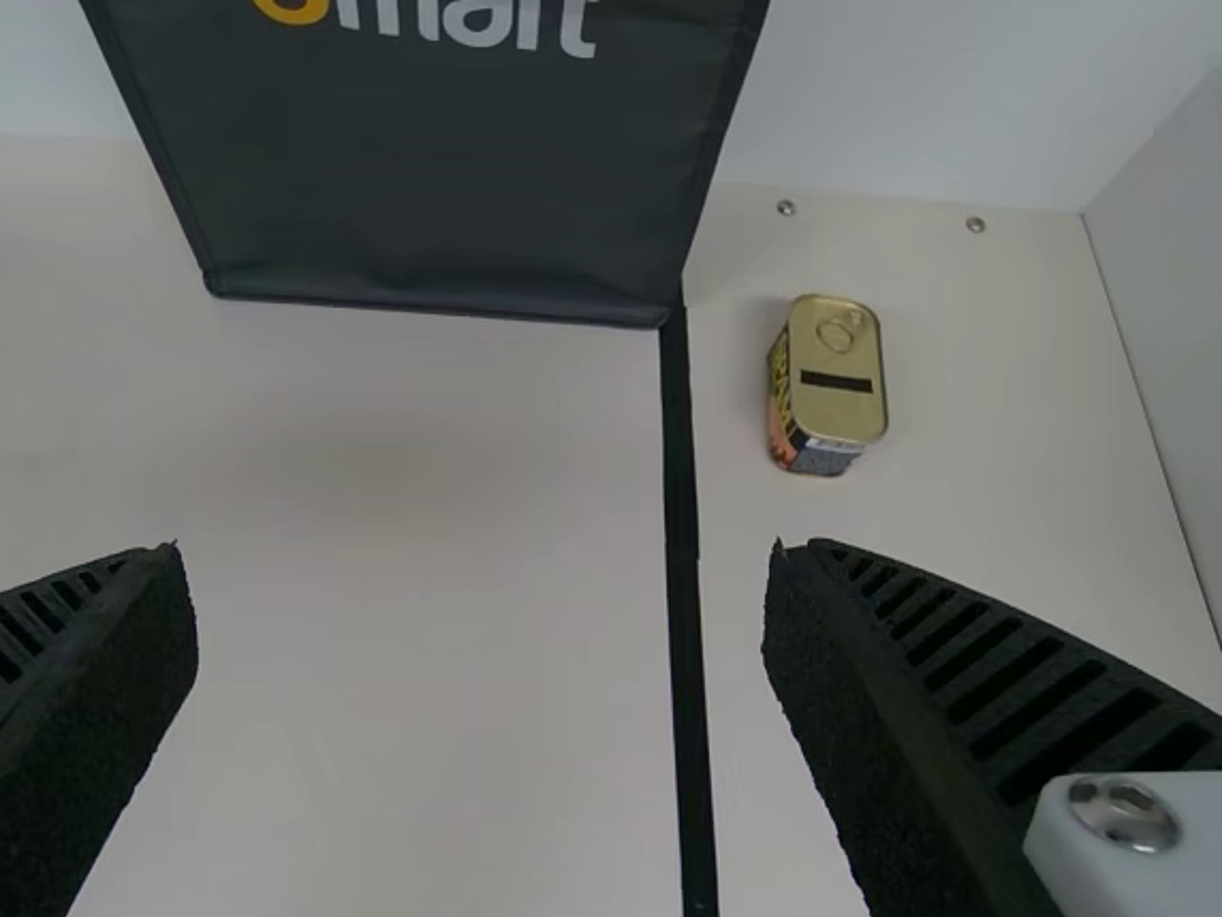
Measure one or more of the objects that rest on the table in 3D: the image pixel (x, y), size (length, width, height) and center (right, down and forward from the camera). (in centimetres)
1. gold tin can: [827, 392], [10.1, 6.1, 4.7], [12.2, -3.8, 51.7] cm

